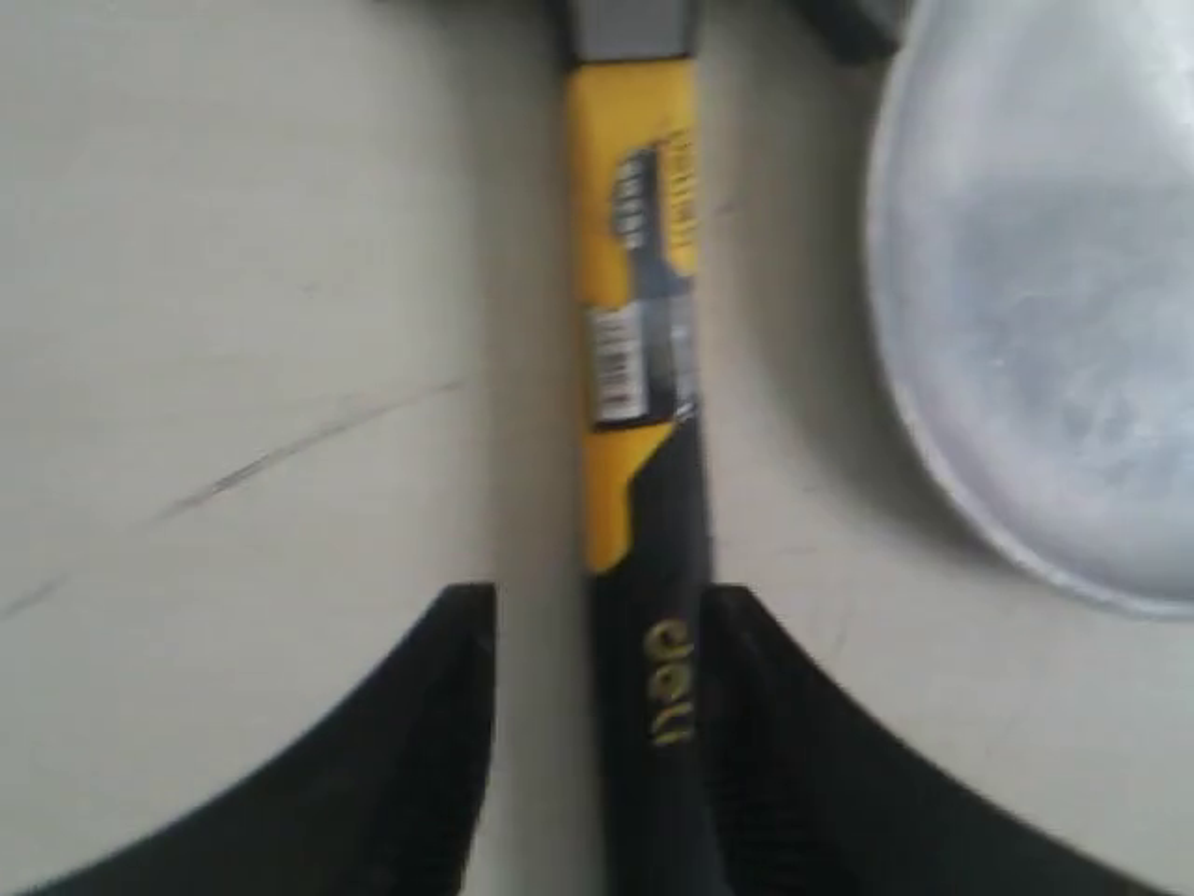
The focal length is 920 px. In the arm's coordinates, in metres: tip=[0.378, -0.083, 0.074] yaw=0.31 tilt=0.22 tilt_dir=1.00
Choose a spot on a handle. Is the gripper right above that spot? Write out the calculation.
Handle: at (631, 116)
Spot straight below the gripper: (530, 458)
Error right in the picture ≈ 0.019 m
Error up in the picture ≈ 0.074 m
Picture right, in the arm's axes = (cos(yaw), sin(yaw)) = (cos(0.31), sin(0.31)) = (0.952, 0.305)
Picture up, in the arm's axes = (-sin(yaw), cos(yaw)) = (-0.305, 0.952)
Move = error right · picture right + error up · picture up = 0.019 · (0.952, 0.305) + 0.074 · (-0.305, 0.952) = (-0.004, 0.076) m
New position = tip + move = (0.378, -0.083) + (-0.004, 0.076) = (0.374, -0.007) m
Length of the move = √((-0.004)² + 0.076²) = 0.076 m
Lined up (within 0.02 m)? 0.076 ≥ 0.02, so no
